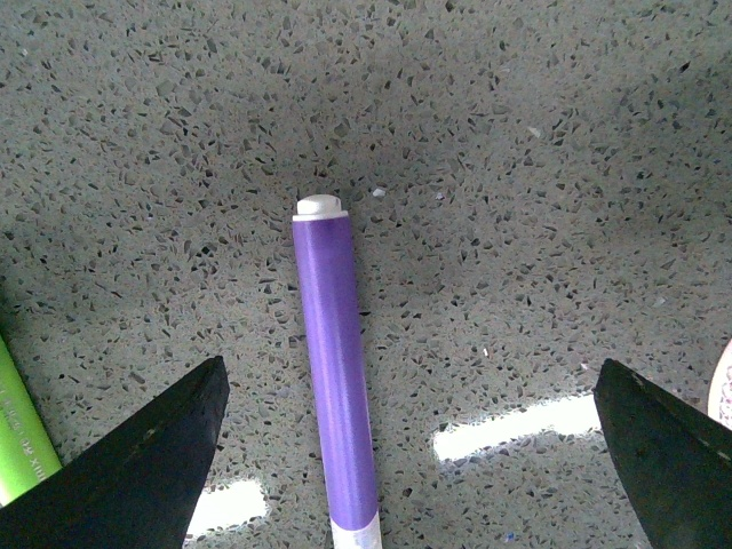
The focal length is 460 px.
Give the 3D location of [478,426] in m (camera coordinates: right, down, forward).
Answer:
(0.036, 0.047, 0.146)

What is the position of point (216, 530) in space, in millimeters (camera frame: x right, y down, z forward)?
(-48, 81, 147)

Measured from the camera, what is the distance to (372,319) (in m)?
0.138

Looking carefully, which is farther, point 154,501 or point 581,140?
point 581,140

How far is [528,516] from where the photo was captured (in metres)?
0.152

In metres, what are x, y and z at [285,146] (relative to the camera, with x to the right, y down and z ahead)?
(-0.023, -0.038, 0.128)

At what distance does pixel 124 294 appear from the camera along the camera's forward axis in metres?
0.132

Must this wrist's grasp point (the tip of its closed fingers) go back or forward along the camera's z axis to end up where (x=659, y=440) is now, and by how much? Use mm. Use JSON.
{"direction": "back", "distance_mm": 23}

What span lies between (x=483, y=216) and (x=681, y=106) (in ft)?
0.218

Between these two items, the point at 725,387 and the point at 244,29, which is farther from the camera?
the point at 725,387

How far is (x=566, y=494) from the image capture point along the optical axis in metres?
0.152

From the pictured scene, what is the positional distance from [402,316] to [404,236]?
24 mm

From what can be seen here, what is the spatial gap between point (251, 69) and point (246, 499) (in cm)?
13.0

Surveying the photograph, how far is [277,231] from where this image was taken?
0.132 metres

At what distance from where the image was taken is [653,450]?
0.264ft

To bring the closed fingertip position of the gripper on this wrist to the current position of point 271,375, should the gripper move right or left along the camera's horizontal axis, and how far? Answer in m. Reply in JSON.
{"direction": "left", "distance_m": 0.038}

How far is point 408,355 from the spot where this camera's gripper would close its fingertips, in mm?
39

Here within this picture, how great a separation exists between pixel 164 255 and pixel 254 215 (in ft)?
0.094

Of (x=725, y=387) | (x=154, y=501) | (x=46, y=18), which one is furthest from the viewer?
(x=725, y=387)

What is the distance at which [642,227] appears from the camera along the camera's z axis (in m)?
0.138

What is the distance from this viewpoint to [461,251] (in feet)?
0.446

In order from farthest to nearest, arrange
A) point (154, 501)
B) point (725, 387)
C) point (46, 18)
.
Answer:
1. point (725, 387)
2. point (46, 18)
3. point (154, 501)

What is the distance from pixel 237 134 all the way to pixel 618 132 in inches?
4.33

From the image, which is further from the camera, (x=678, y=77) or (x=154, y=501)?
(x=678, y=77)

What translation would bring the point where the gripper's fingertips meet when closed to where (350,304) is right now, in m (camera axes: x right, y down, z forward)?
(-0.013, -0.015, 0.027)

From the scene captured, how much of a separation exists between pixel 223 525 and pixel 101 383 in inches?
2.35

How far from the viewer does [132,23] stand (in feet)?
0.395
